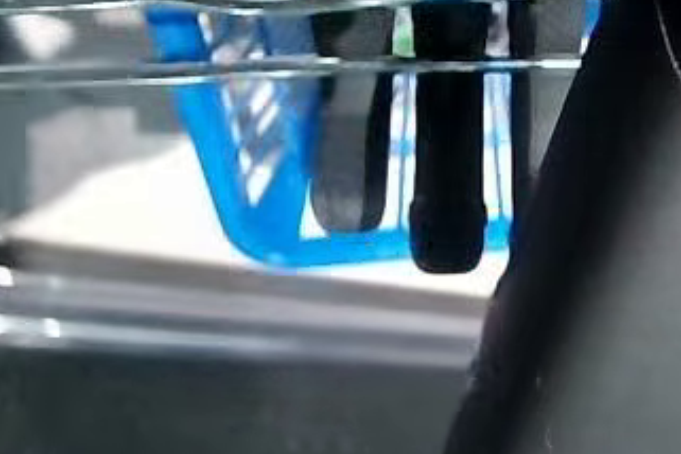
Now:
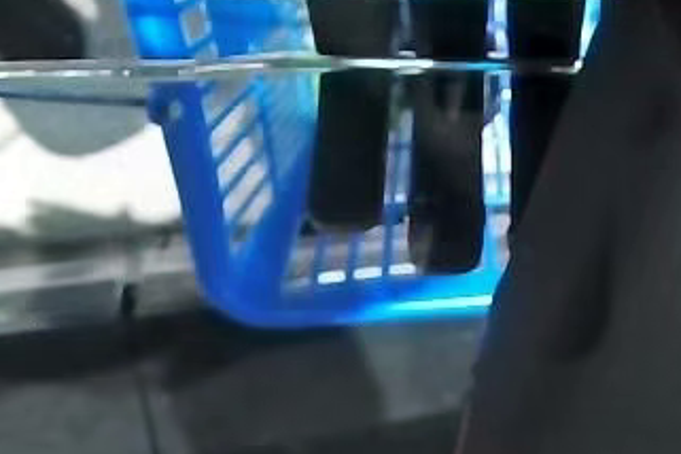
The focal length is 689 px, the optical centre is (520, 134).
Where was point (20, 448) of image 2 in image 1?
out of view
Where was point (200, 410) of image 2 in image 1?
out of view
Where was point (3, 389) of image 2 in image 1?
out of view
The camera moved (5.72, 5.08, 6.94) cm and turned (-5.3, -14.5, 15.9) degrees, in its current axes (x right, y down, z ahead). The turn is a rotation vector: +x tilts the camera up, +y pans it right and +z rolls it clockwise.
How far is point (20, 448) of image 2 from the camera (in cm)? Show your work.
In image 1: out of view, so can't triangulate
Depth ≈ 53.5 cm
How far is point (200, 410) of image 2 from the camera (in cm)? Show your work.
In image 1: out of view, so can't triangulate
Depth ≈ 56.8 cm
